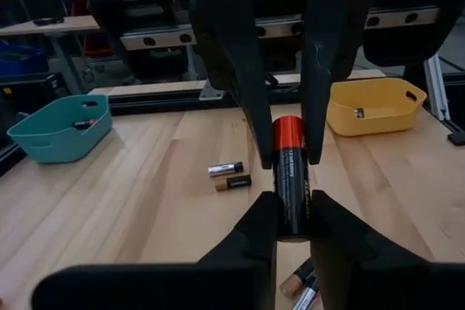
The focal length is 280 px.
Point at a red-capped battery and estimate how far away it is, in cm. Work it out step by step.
Location: (289, 147)
Endpoints: (286, 116), (296, 241)
Apparent size = sqrt((296 - 286)^2 + (241 - 116)^2) = 125 px
Actual size ≈ 4.8 cm
Depth = focal length * actual size / apparent size = 280 * 4.8 / 125 = 10.8 cm
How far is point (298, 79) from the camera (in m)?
0.685
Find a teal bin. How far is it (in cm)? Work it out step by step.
Location: (54, 143)
Endpoints: (27, 153), (108, 105)
Apparent size = sqrt((108 - 27)^2 + (153 - 105)^2) = 94 px
Actual size ≈ 15.6 cm
Depth = focal length * actual size / apparent size = 280 * 15.6 / 94 = 46.5 cm
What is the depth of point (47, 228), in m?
0.337
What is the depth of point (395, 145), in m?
0.440
